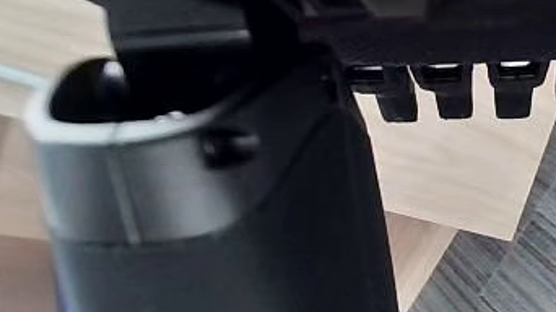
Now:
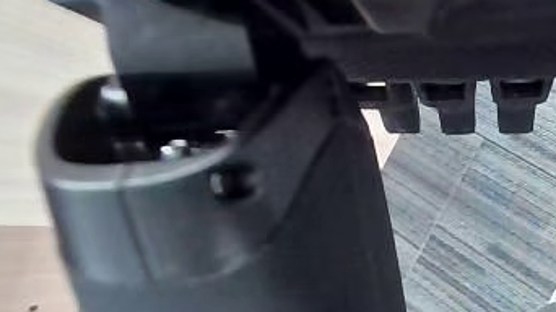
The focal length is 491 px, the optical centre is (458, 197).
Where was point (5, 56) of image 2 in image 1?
hidden
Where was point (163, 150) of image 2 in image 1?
moved
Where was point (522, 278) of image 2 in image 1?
out of view
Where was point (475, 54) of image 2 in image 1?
on the gripper
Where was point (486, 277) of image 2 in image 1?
out of view
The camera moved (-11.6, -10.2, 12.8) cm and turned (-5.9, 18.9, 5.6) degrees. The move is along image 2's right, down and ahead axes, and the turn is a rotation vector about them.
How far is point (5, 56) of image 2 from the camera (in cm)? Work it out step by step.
Same point in image 1: hidden, so can't triangulate
Estimated depth ≈ 32.4 cm
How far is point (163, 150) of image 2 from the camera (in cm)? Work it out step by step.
Same point in image 1: it moved, so can't triangulate
Estimated depth ≈ 5.1 cm
